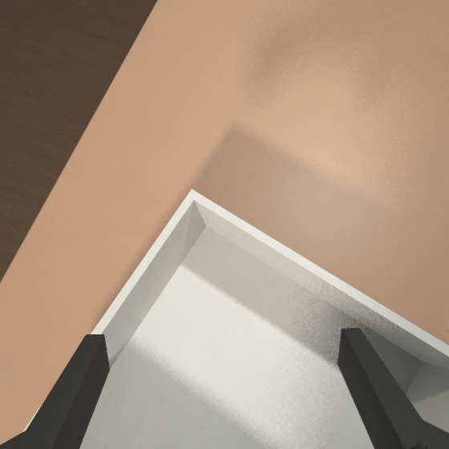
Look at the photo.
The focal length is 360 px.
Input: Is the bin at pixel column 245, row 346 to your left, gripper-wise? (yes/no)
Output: No.
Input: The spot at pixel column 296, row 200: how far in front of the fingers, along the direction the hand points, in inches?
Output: About 7.8 in.
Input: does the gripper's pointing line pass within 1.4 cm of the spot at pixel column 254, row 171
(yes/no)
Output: No.
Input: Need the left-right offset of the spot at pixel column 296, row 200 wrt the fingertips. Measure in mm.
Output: Right by 65 mm.
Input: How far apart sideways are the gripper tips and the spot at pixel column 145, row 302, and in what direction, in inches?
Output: Left by 2.2 in.
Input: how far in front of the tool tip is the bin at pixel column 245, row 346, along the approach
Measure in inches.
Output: About 5.2 in.
